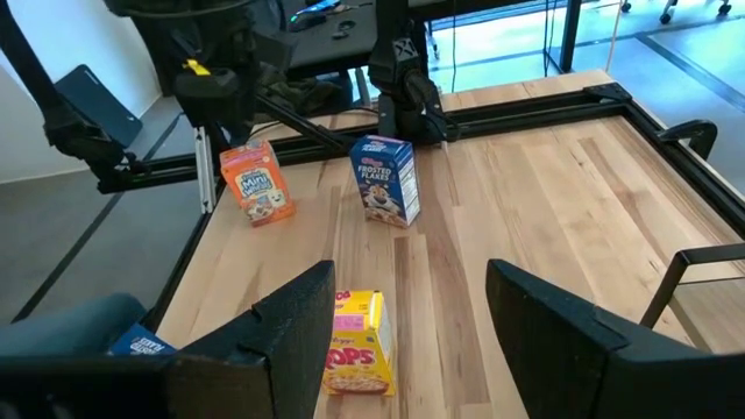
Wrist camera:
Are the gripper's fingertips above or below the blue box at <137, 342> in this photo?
above
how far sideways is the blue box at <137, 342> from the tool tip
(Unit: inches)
8.8 inches left
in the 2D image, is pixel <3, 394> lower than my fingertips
yes
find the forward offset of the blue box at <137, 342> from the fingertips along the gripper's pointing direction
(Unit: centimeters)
17.0 centimeters
